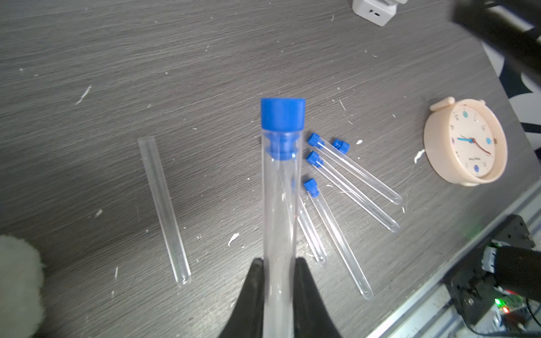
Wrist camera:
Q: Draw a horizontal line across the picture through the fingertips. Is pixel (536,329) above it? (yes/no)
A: No
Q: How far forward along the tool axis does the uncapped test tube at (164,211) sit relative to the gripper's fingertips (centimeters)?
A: 9.4 cm
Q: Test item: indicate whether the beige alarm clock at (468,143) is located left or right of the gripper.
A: Right
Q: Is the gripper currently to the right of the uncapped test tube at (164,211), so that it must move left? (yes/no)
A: Yes
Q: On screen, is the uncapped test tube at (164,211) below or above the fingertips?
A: Above
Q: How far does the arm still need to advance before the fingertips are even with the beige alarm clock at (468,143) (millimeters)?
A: 210 mm
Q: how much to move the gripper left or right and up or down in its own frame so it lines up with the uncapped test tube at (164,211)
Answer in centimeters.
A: 11.5 cm left and 4.4 cm down
